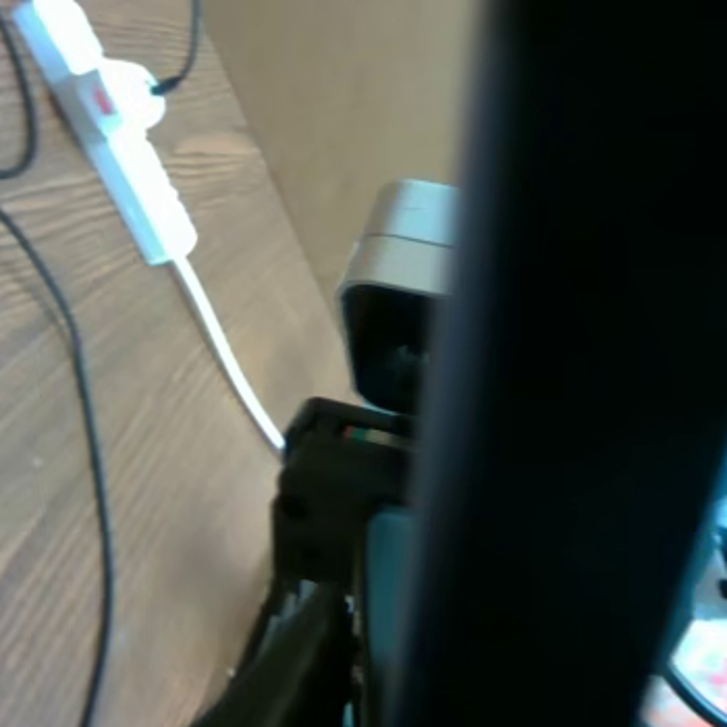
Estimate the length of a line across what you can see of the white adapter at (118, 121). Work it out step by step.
Actual size ≈ 7.1 cm
Endpoints: (81, 142), (163, 98)
Size in pixels = √((163 - 81)² + (142 - 98)²) = 93 px
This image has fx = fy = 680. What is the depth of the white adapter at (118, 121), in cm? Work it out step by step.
Distance from the camera = focal length × actual size / size in pixels = 680 × 7.1 / 93 = 51.9 cm
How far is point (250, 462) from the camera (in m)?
0.628
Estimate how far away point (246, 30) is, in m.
0.845
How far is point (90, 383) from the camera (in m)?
0.448
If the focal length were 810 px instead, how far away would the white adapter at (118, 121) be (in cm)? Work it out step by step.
Distance from the camera = focal length × actual size / size in pixels = 810 × 7.1 / 93 = 61.8 cm
